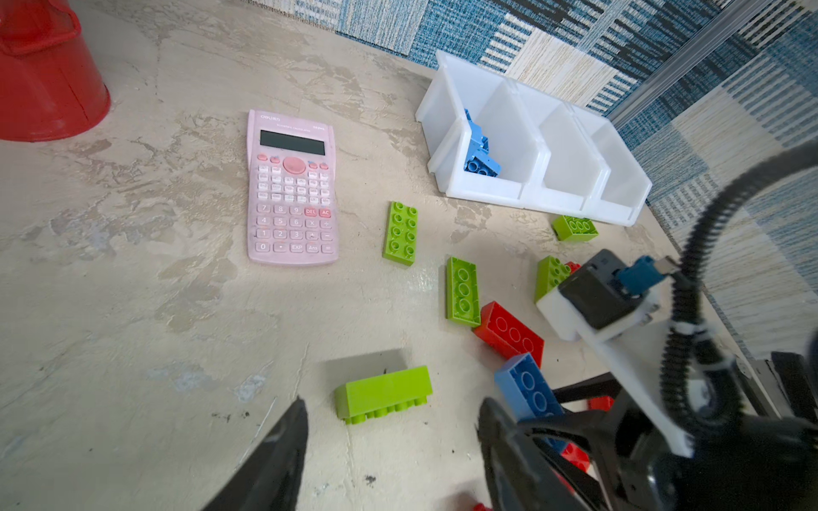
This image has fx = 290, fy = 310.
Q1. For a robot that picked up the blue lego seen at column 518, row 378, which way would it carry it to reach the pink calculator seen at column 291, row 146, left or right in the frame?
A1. Left

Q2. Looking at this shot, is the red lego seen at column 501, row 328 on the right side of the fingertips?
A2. Yep

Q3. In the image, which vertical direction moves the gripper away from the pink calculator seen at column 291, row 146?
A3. Down

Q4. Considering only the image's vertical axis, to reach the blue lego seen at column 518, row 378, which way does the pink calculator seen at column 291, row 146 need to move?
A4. Down

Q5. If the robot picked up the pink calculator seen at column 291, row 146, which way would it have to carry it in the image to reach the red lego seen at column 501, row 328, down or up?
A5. Down

